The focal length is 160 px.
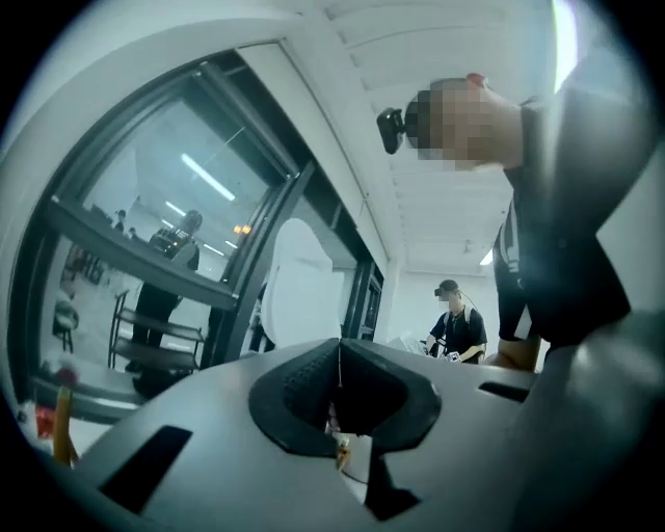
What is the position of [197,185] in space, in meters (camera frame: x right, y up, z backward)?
(-0.697, 0.397, -0.595)

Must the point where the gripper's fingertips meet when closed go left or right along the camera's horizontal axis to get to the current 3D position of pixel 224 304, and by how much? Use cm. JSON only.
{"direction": "left", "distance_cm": 49.6}

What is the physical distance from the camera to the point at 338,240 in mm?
1970

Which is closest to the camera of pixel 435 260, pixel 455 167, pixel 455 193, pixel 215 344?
pixel 215 344

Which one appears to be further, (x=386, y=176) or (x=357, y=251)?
(x=357, y=251)

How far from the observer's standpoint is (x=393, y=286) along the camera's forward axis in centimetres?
288.6

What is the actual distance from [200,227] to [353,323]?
6.374ft

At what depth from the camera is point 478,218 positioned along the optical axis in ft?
6.064

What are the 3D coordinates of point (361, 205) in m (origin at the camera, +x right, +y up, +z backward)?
(0.296, 0.669, -1.719)

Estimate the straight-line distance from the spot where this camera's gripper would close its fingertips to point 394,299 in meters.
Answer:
3.059

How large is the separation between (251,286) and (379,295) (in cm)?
259.4

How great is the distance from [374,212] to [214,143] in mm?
1861

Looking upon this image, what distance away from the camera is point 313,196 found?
1.332 metres

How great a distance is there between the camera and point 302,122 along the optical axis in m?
0.817

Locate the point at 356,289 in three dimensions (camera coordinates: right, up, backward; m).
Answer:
(0.308, -0.369, -2.191)

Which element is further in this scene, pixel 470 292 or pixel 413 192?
pixel 470 292

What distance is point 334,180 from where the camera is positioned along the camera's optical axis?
1.191 metres

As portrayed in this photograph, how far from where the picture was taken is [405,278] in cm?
347.3

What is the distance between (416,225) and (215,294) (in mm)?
2776

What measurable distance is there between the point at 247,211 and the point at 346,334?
1.837 metres

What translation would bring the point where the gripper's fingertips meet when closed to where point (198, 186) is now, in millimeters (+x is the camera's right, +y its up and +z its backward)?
(-701, 446, -490)

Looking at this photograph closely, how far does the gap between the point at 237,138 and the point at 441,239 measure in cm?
314.2

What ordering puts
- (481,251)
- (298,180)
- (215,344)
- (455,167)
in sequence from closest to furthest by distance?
1. (215,344)
2. (298,180)
3. (455,167)
4. (481,251)

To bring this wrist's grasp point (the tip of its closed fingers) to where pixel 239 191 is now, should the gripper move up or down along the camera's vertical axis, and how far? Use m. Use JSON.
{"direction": "up", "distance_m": 0.472}

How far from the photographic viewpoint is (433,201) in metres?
1.901

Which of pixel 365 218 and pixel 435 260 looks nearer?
pixel 365 218

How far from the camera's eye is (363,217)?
1.794 m
